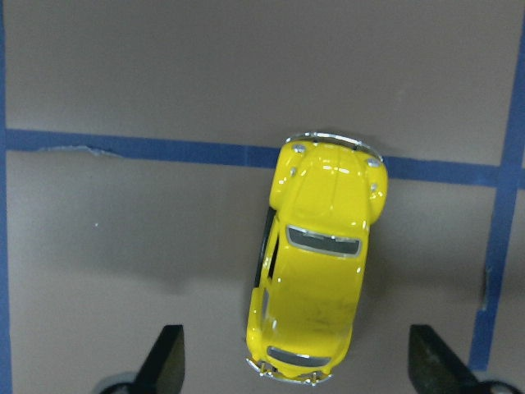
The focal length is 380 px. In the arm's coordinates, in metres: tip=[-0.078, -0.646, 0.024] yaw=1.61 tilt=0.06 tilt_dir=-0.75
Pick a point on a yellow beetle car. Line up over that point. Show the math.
Yellow beetle car: at (330, 178)
Spot straight below the gripper: (294, 334)
Offset right in the picture ≈ 0.015 m
Offset up in the picture ≈ 0.065 m
Picture right, in the arm's axes = (cos(yaw), sin(yaw)) = (cos(1.61), sin(1.61)) = (-0.039, 0.999)
Picture up, in the arm's axes = (-sin(yaw), cos(yaw)) = (-0.999, -0.039)
Move = offset right · picture right + offset up · picture up = 0.015 · (-0.039, 0.999) + 0.065 · (-0.999, -0.039) = (-0.066, 0.012) m
Goal = tip + move = (-0.078, -0.646) + (-0.066, 0.012) = (-0.144, -0.634) m
Distance to move = √((-0.066)² + 0.012²) = 0.067 m
Lined up already (within 0.02 m)? 0.067 ≥ 0.02, so no
